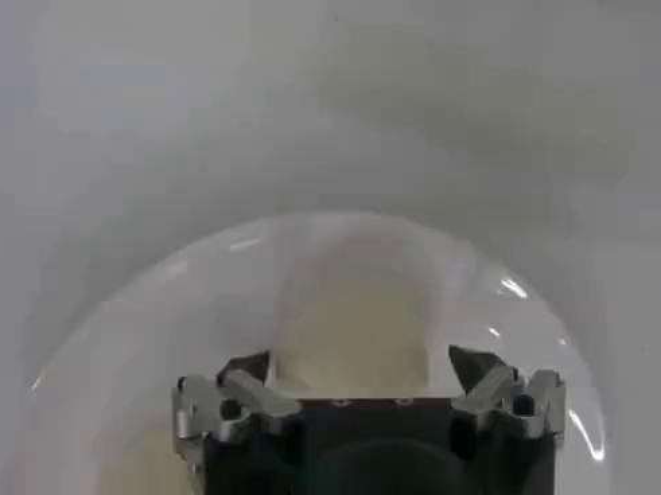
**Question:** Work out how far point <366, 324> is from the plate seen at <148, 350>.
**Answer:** ~4.2 inches

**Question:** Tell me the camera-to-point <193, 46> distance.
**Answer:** ~8.7 inches

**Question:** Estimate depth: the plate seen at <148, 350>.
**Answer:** ~8.3 inches

